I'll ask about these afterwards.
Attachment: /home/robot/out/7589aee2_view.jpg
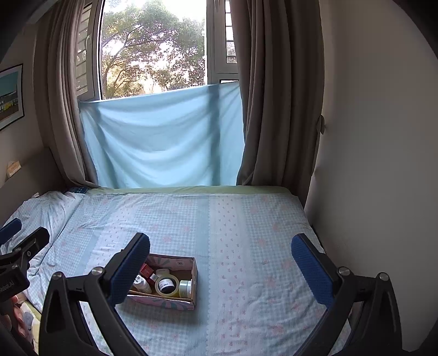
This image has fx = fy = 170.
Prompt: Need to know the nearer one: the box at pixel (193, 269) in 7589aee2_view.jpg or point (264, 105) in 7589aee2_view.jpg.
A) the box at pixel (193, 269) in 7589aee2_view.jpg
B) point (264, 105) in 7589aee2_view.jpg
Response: A

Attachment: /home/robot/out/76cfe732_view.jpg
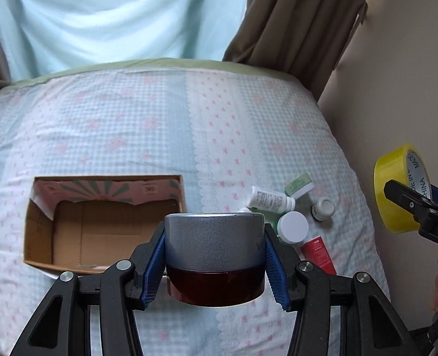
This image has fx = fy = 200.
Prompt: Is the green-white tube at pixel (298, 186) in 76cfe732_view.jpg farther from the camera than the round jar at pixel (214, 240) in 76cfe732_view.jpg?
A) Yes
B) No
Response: A

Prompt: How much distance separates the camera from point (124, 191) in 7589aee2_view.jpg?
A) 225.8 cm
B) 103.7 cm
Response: B

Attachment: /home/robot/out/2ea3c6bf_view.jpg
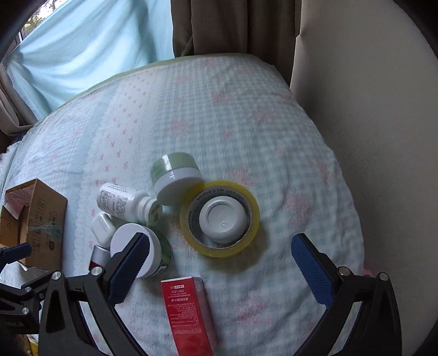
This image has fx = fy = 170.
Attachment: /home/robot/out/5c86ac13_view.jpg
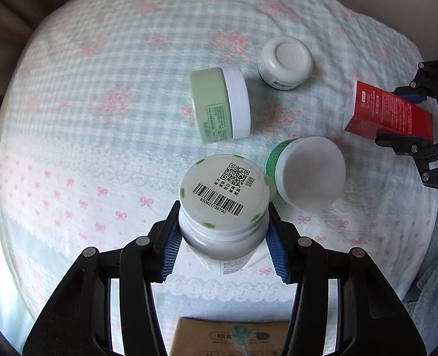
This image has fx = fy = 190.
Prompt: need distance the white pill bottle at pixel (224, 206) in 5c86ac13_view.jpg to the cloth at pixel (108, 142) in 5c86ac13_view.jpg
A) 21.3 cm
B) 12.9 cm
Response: A

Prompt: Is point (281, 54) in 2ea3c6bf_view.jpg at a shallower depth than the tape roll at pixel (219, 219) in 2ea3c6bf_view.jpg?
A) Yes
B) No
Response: B

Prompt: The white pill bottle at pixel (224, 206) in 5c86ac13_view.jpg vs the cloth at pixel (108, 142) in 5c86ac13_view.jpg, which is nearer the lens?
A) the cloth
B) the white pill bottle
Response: B

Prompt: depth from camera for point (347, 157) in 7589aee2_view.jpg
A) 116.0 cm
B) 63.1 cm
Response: B

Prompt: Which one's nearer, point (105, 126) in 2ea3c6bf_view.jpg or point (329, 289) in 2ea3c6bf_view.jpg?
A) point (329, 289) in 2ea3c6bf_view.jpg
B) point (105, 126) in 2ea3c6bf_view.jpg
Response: A

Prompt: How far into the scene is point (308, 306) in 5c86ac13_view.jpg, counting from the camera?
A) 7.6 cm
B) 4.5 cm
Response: B

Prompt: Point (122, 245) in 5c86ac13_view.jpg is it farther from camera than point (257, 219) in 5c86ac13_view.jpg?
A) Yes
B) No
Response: A

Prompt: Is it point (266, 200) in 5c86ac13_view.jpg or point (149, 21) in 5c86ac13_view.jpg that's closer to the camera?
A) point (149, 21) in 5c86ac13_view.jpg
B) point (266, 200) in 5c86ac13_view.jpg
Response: B

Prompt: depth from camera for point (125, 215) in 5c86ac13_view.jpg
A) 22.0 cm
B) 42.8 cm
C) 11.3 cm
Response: A

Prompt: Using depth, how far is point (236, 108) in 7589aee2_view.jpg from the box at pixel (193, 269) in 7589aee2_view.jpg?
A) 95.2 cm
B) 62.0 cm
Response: A

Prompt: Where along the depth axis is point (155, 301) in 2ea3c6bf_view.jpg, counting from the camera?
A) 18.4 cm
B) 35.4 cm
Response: A

